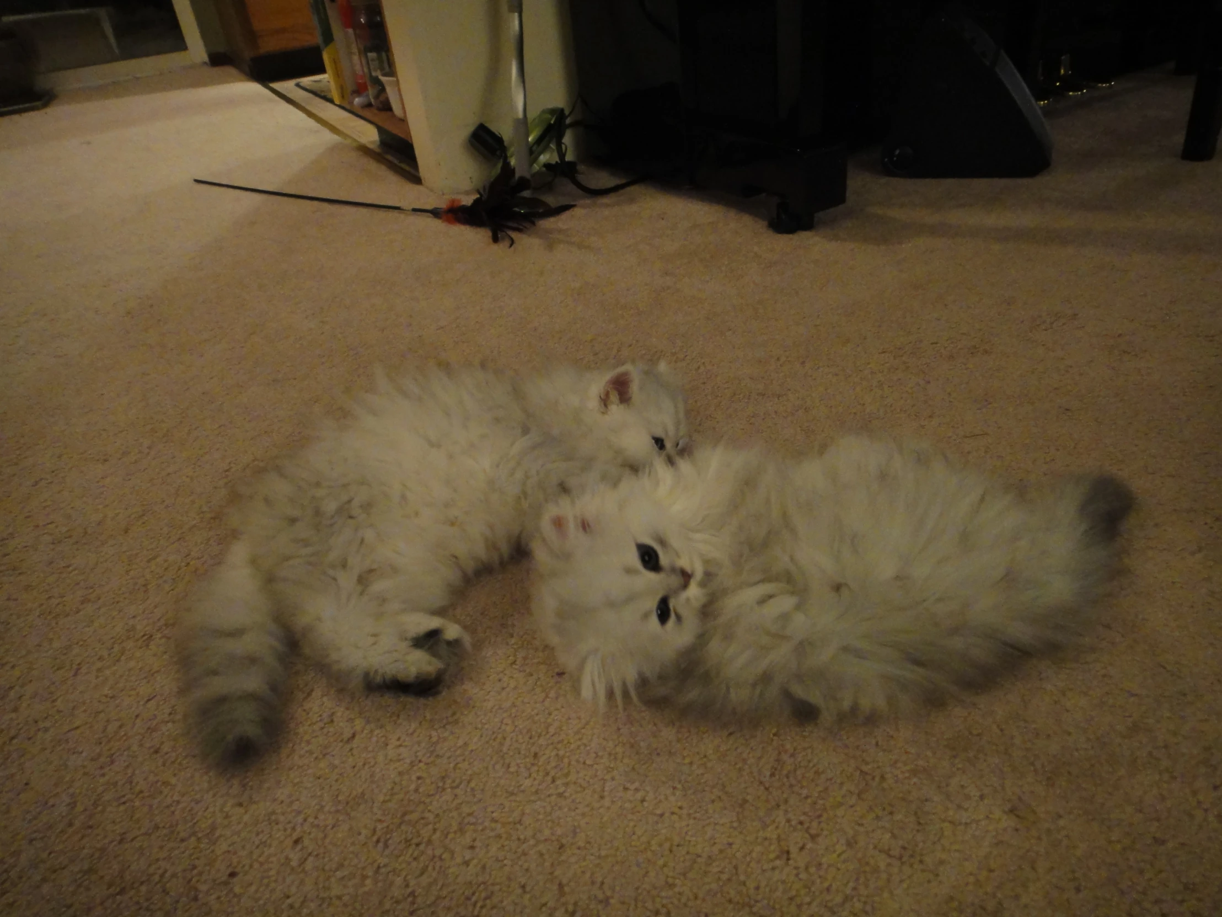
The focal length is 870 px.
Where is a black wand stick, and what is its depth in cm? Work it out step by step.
Location: (480, 212)
Edge pixels: (194, 179), (568, 208)
Size in pixels = √((568 − 194)² + (208 − 179)²) = 375 px
True size ≈ 43.0 cm
Distance from the camera = focal length × true size ÷ size in pixels = 870 × 43.0 ÷ 375 = 99.8 cm
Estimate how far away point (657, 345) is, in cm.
74.7
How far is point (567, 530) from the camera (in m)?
0.483
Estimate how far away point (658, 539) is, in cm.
47.8
